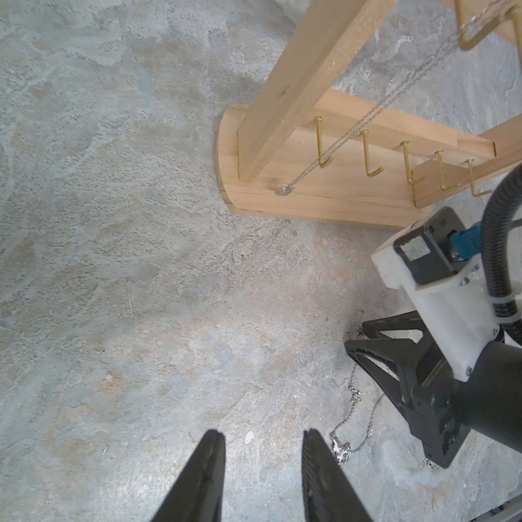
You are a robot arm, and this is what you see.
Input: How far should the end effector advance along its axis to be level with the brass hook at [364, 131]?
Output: About 157 mm
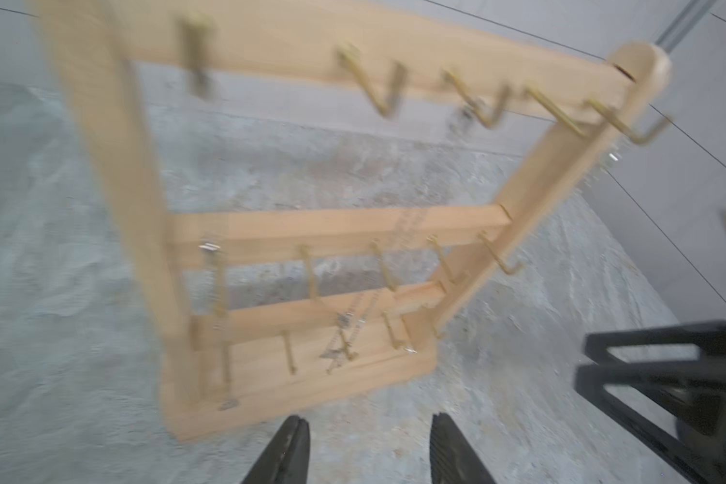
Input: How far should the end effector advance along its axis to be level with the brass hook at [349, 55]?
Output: About 49 mm
